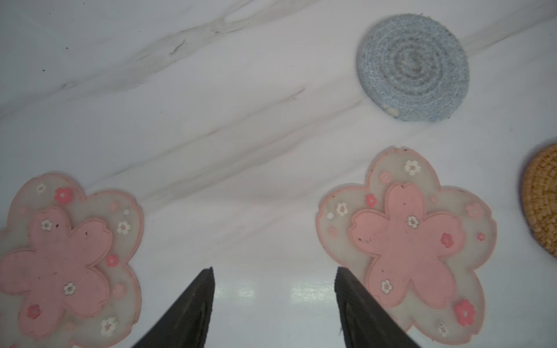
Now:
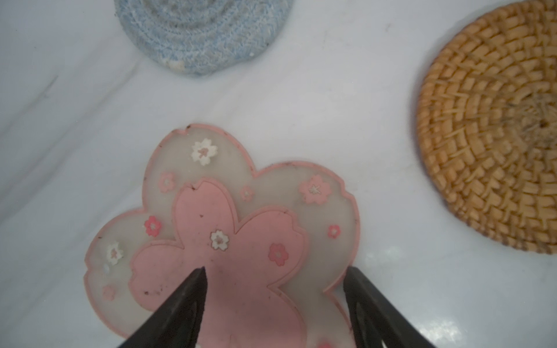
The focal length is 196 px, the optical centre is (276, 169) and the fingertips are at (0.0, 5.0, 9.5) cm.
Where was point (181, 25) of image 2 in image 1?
[401, 89]
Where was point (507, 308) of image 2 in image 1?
out of view
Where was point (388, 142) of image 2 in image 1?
[506, 191]
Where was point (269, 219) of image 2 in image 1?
[445, 219]
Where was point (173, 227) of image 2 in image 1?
[384, 205]
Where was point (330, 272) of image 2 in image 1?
[475, 260]
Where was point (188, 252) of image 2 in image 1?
[392, 223]
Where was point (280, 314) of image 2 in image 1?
[443, 276]
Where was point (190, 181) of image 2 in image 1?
[400, 181]
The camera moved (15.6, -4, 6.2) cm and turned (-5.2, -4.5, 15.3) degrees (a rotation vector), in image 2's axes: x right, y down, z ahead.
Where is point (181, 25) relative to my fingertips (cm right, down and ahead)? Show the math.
Same point in image 1: (401, 89)
Lens distortion: small
Corrected for the turn = (401, 89) rotated by (5.2, 4.5, -15.3) degrees = (400, 26)
Parallax in x = 400 - 181 = 219 px
Pixels from centre = 400 - 276 = 124 px
Depth = (focal length * move right - pixels from centre * move ahead) / parallax = (196 * 15.6 - 124 * 6.2) / 219 = (3057.6 - 768.8) / 219 = 2288.8 / 219 = 10.5 cm
Right of the camera ~ -5.1 cm
Down from the camera ~ -7.3 cm
From the fingertips = (right, down, depth) - fingertips = (-5.1, -7.3, 10.5) - (0.0, 5.0, 9.5) = (-5.1, -12.3, 1.0) cm
Between the fingers? no
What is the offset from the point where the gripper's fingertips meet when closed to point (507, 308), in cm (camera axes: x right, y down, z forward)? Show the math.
Same point in image 1: out of view, so can't triangulate
Depth by eye ~ 8.9 cm
Right of the camera ~ 10.6 cm
Down from the camera ~ 5.9 cm
From the fingertips = (right, down, depth) - fingertips = (10.6, 5.9, 8.9) - (0.0, 5.0, 9.5) = (10.6, 0.9, -0.6) cm
Between the fingers? no
